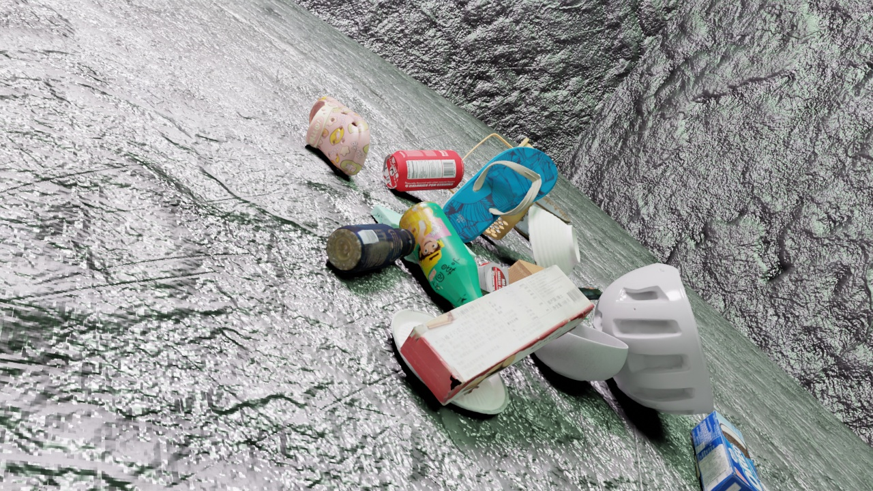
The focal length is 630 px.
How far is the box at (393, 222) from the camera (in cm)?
96.9
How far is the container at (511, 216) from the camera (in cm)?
127.0
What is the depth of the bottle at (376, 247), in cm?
77.8
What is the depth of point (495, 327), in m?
0.672
